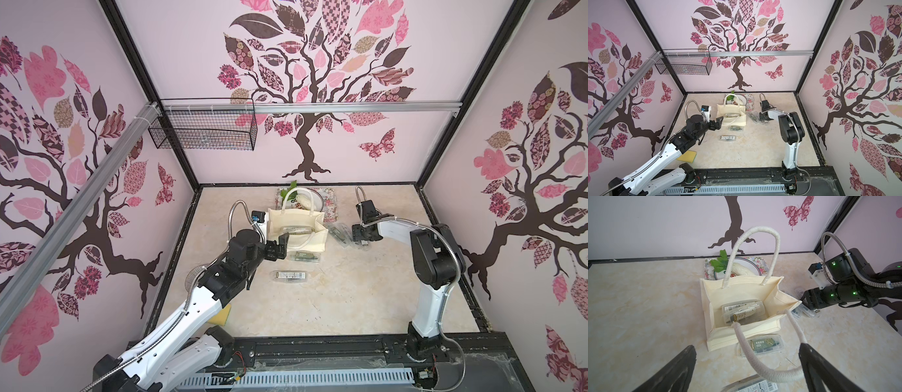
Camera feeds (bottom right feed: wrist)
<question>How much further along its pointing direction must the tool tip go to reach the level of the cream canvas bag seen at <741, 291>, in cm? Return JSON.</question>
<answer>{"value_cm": 23.2}</answer>
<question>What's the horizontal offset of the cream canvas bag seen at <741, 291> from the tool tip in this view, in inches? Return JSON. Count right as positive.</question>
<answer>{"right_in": -0.6}</answer>
